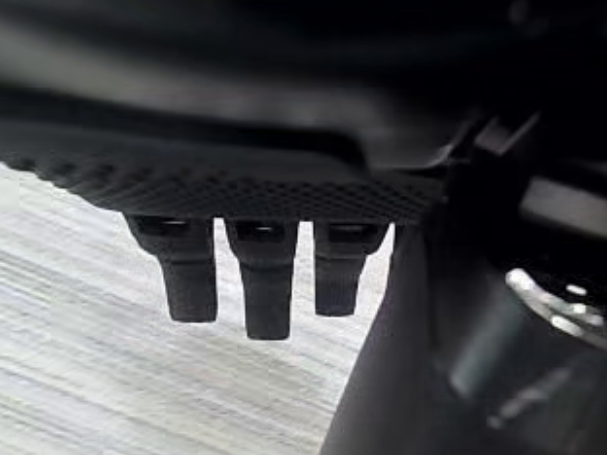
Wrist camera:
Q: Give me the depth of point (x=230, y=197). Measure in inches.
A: In this image, the depth of point (x=230, y=197) is roughly 3.3 in.
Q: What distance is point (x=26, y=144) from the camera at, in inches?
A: From the lens, point (x=26, y=144) is about 2.7 in away.
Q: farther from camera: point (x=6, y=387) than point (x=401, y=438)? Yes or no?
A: yes
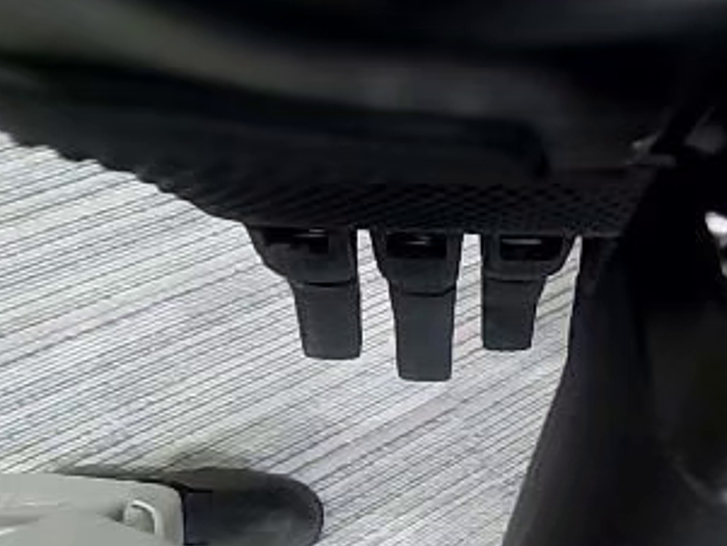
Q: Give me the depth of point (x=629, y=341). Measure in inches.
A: In this image, the depth of point (x=629, y=341) is roughly 2.5 in.
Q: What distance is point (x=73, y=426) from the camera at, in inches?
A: From the lens, point (x=73, y=426) is about 23.9 in away.
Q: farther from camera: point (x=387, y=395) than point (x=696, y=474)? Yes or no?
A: yes
